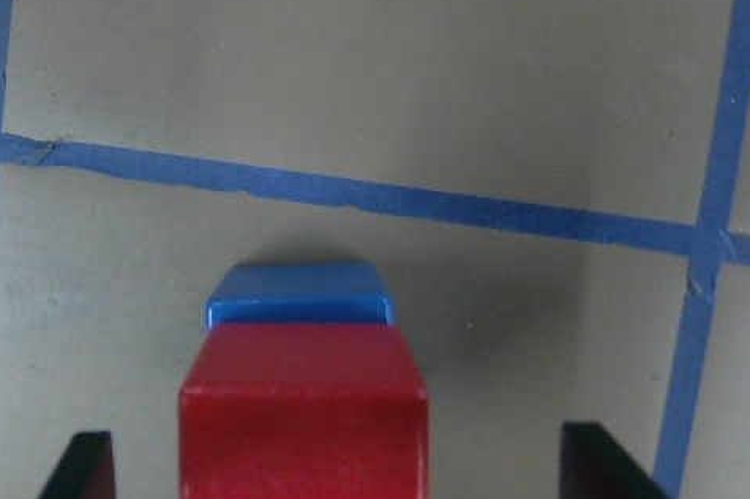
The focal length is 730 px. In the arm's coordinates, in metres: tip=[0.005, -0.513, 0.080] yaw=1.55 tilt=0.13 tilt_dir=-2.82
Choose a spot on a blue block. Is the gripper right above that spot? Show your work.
Blue block: at (300, 291)
Where the gripper would land: (332, 442)
Error right in the image ~ -0.007 m
Error up in the image ~ 0.027 m
Image right, in the arm's axes = (cos(yaw), sin(yaw)) = (cos(1.55), sin(1.55)) = (0.021, 1.000)
Image up, in the arm's axes = (-sin(yaw), cos(yaw)) = (-1.000, 0.021)
Move = error right * image right + error up * image up = -0.007 * (0.021, 1.000) + 0.027 * (-1.000, 0.021) = (-0.027, -0.006) m
New position = tip + move = (0.005, -0.513) + (-0.027, -0.006) = (-0.022, -0.519) m
Length of the move = sqrt((-0.027)**2 + (-0.006)**2) = 0.028 m
Lined up (within 0.02 m)? 0.028 >= 0.02, so no
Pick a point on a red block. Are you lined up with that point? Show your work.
Red block: at (303, 457)
Where the gripper would land: (332, 442)
Error right in the image ~ -0.006 m
Error up in the image ~ 0.002 m
Image right, in the arm's axes = (cos(yaw), sin(yaw)) = (cos(1.55), sin(1.55)) = (0.021, 1.000)
Image up, in the arm's axes = (-sin(yaw), cos(yaw)) = (-1.000, 0.021)
Move = error right * image right + error up * image up = -0.006 * (0.021, 1.000) + 0.002 * (-1.000, 0.021) = (-0.002, -0.006) m
New position = tip + move = (0.005, -0.513) + (-0.002, -0.006) = (0.003, -0.519) m
Length of the move = sqrt((-0.002)**2 + (-0.006)**2) = 0.006 m
Lined up (within 0.02 m)? 0.006 < 0.02, so yes
